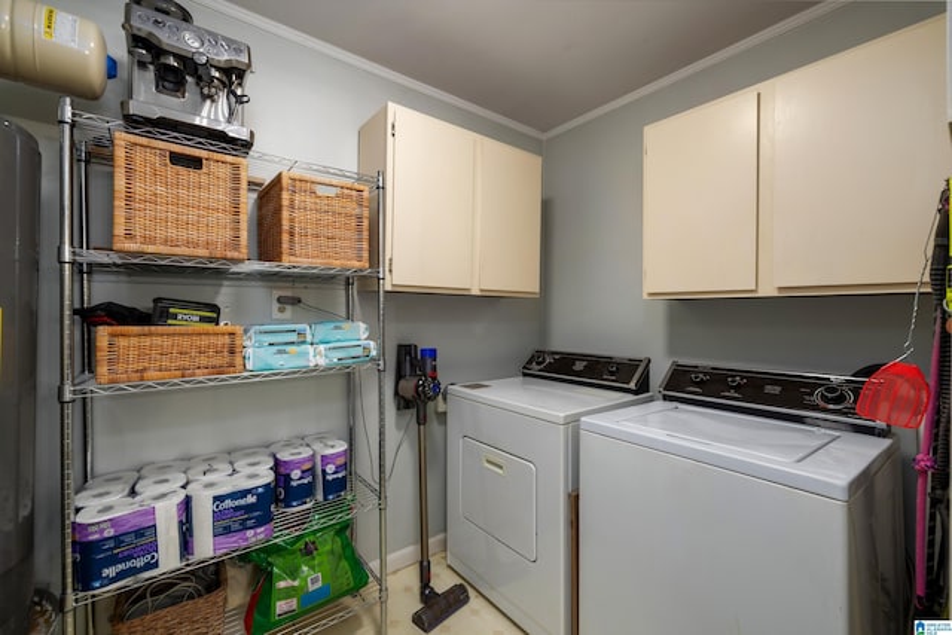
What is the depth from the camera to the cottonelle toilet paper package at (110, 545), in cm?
115.2
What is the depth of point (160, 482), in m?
1.35
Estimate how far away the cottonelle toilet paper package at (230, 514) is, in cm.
133.7
